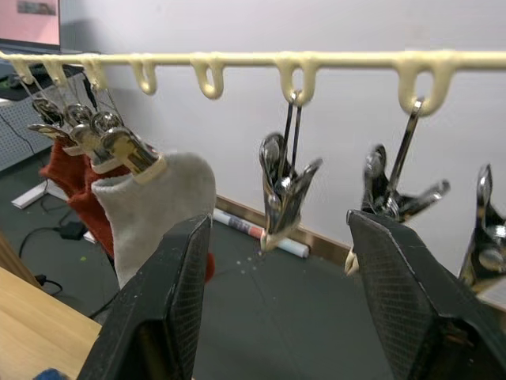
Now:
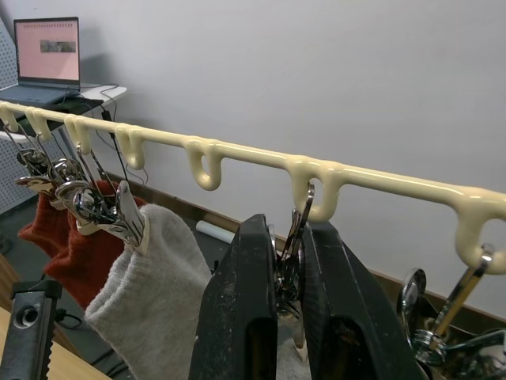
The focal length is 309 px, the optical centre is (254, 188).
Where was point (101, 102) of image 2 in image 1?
[83, 69]
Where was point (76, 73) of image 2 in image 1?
[56, 37]
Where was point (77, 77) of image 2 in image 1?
[57, 42]
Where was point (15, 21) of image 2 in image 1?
out of view
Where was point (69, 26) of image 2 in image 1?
out of view
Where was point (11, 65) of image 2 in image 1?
out of view
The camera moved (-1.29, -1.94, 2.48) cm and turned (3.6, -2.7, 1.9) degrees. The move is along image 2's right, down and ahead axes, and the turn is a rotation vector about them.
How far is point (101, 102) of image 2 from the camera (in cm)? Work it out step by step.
In image 1: (83, 69)
Lens distortion: small
With the camera's turn undone = (83, 69) rotated by (-3.6, 2.7, -1.9) degrees = (102, 99)
Parallax in y = 99 - 102 = -3 px, too small to triangulate
Estimated depth ≈ 92.1 cm
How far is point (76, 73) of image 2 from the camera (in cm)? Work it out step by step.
In image 1: (56, 37)
Lens distortion: small
With the camera's turn undone = (56, 37) rotated by (-3.6, 2.7, -1.9) degrees = (77, 70)
Parallax in y = 70 - 73 = -3 px, too small to triangulate
Estimated depth ≈ 98.3 cm
